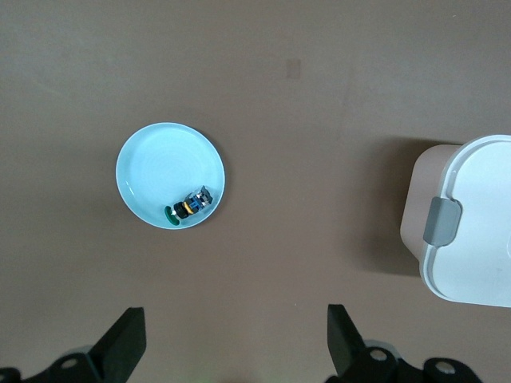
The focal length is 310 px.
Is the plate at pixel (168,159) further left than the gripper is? yes
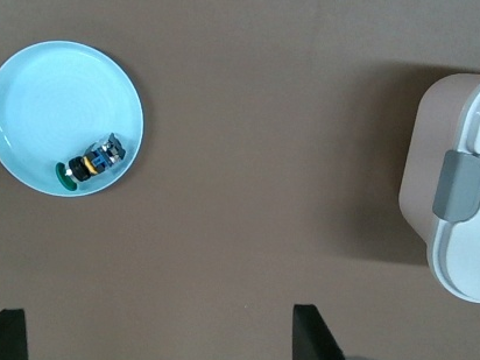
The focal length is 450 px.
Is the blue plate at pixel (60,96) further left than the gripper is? yes
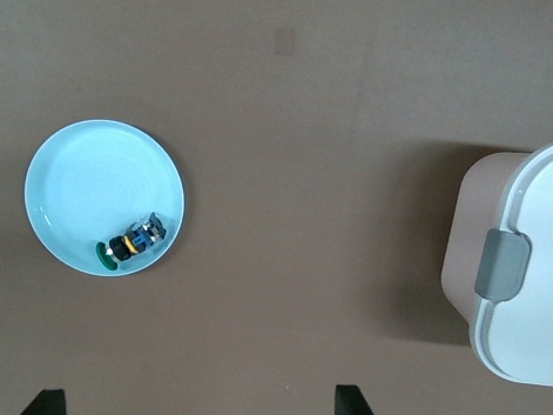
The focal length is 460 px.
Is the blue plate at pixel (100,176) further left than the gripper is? yes
